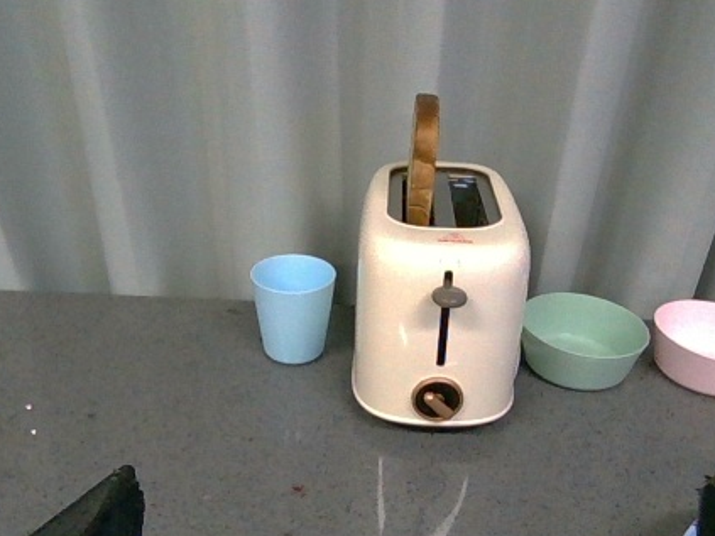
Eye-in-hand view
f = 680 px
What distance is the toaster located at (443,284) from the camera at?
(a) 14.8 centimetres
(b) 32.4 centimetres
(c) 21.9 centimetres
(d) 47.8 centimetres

d

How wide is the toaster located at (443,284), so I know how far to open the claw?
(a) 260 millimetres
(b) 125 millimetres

b

